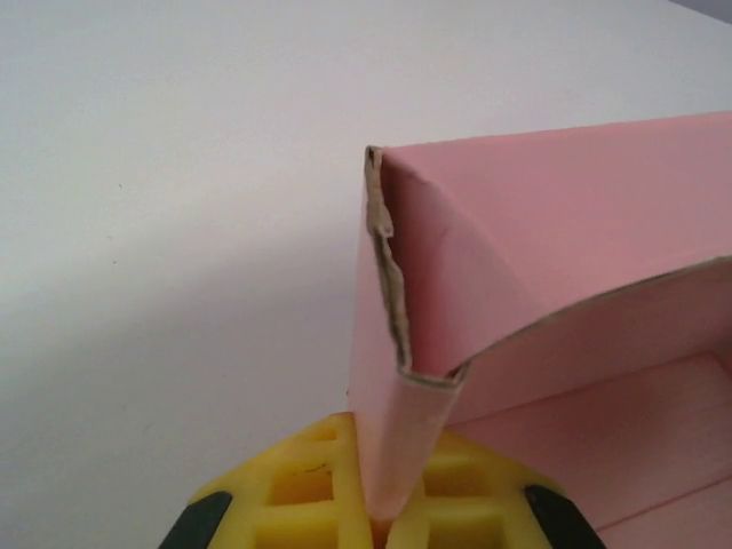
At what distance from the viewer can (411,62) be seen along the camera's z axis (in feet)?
1.013

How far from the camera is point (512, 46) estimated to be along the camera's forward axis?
13.70 inches

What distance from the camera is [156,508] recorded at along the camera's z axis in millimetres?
120

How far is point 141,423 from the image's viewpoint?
134 millimetres

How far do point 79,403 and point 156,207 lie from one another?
88 millimetres

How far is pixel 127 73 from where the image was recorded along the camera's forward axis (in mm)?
257

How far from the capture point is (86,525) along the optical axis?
0.381 ft

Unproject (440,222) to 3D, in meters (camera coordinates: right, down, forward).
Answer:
(0.012, -0.008, 0.072)

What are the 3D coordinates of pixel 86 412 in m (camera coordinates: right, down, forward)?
(-0.084, 0.042, 0.134)

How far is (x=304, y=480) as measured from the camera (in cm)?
7.2

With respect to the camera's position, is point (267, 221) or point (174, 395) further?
point (267, 221)

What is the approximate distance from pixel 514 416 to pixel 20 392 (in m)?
0.154

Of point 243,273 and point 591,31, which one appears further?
point 591,31

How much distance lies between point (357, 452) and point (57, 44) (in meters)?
0.317

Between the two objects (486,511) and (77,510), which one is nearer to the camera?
(486,511)

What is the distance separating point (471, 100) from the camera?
0.285 m
